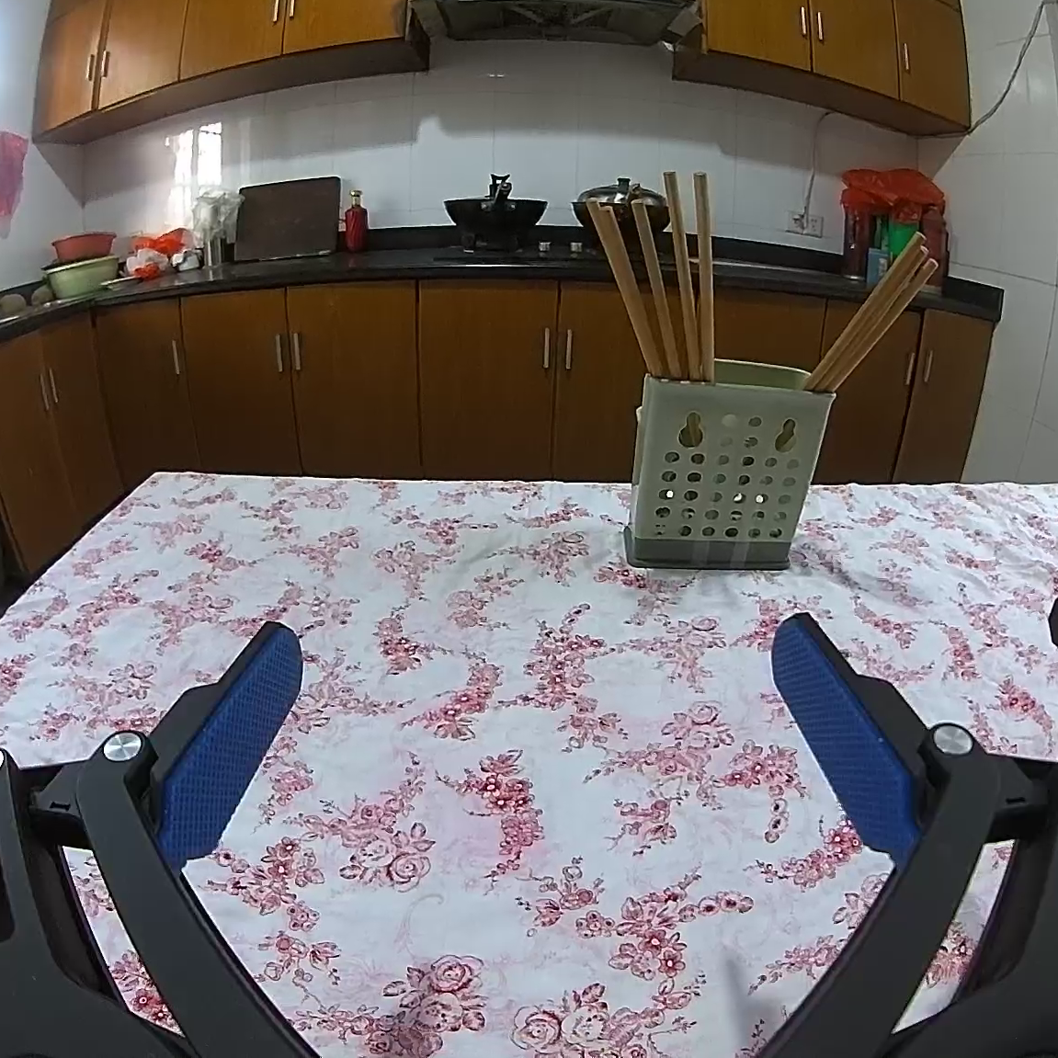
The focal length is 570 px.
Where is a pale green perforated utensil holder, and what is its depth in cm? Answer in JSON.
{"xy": [725, 454], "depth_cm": 36.9}
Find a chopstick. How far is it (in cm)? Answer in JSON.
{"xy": [619, 259], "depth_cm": 29.8}
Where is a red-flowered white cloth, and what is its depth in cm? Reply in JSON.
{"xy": [537, 814], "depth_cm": 21.7}
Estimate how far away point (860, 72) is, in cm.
134.1
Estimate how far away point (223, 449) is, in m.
1.59
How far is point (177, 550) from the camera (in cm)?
39.0
